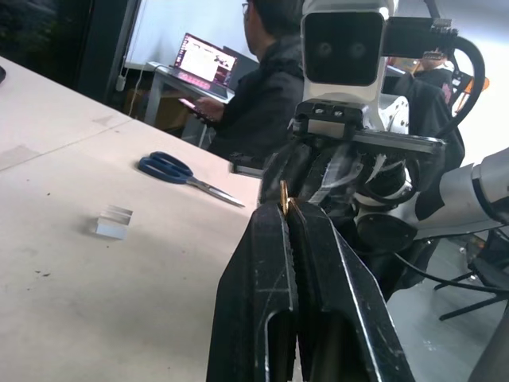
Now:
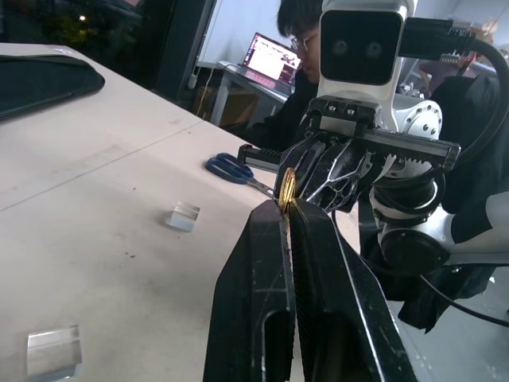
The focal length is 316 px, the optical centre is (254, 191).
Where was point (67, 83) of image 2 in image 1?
out of view
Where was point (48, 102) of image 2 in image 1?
out of view
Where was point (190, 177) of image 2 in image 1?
[119, 179]
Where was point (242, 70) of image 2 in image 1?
[174, 71]
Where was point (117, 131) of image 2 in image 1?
[25, 130]
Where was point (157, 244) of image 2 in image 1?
[80, 257]
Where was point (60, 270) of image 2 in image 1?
out of view
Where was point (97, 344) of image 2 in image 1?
out of view
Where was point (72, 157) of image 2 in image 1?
out of view
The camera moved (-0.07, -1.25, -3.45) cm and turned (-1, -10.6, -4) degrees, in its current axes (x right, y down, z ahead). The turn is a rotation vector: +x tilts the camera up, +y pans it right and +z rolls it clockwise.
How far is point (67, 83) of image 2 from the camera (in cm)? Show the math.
Same point in image 1: out of view, so can't triangulate
Depth ≈ 49.5 cm
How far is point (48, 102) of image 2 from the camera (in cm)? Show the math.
Same point in image 1: out of view, so can't triangulate
Depth ≈ 44.4 cm
